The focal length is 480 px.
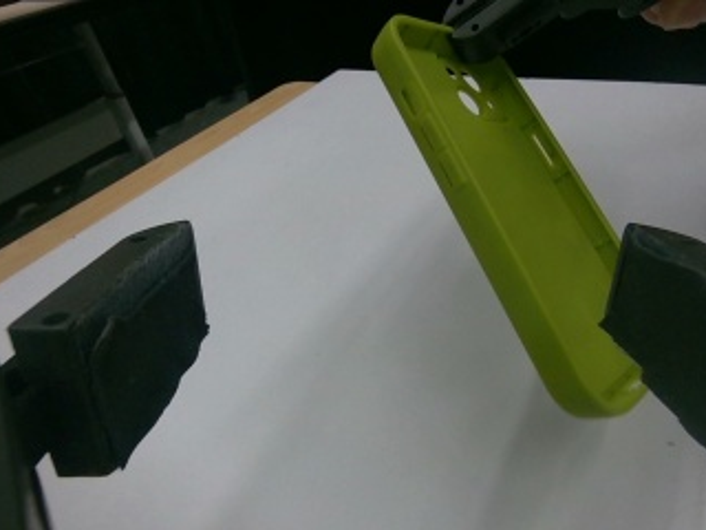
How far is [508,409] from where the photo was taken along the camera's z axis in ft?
0.72

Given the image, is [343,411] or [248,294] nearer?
[343,411]

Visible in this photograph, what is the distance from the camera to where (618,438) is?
20.1 centimetres

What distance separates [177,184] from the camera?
0.46 m

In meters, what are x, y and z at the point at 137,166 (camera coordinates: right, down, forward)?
(-0.940, -0.431, 2.132)

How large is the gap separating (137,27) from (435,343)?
238.5 cm

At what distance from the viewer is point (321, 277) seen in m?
0.32

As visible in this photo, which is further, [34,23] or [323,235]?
[34,23]

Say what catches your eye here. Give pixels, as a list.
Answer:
- case (506, 208)

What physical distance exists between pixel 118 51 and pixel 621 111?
7.332ft

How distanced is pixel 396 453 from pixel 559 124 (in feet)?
1.12

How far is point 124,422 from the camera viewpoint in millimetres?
72

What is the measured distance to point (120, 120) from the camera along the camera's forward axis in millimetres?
1716

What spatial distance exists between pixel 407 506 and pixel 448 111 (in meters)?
0.16

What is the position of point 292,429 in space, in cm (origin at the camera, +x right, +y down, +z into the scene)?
(-2.9, 8.0, 23.3)

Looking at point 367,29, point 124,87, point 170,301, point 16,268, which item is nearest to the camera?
point 170,301

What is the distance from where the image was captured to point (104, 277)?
0.245 ft

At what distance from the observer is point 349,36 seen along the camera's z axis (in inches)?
55.62
